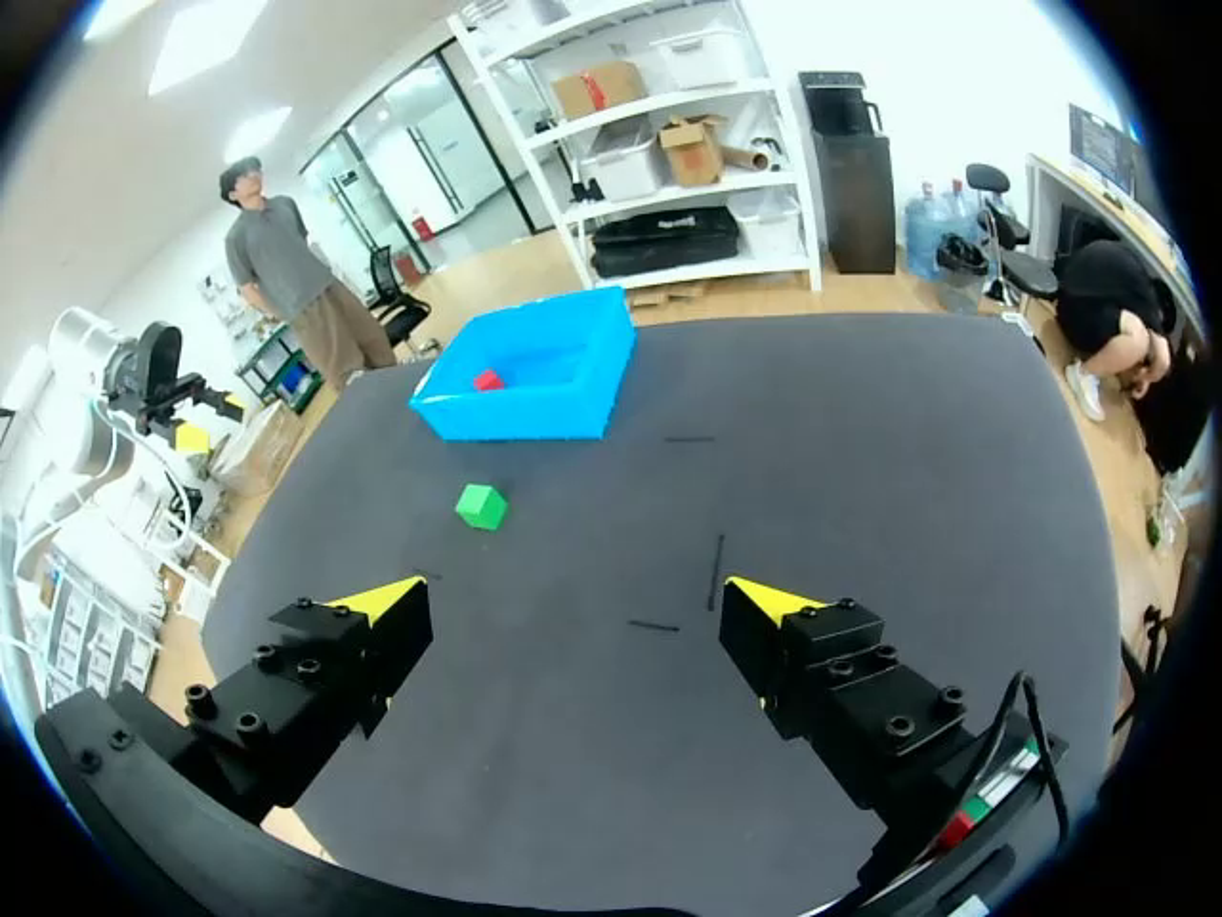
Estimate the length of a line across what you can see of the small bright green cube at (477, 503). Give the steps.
Real span: about 4.6 cm
Edges: (460, 495), (504, 517)
Apparent span = sqrt((504 - 460)^2 + (517 - 495)^2) = 49 px
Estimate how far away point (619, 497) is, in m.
0.34
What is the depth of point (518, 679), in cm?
25.7
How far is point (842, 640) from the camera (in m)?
0.06
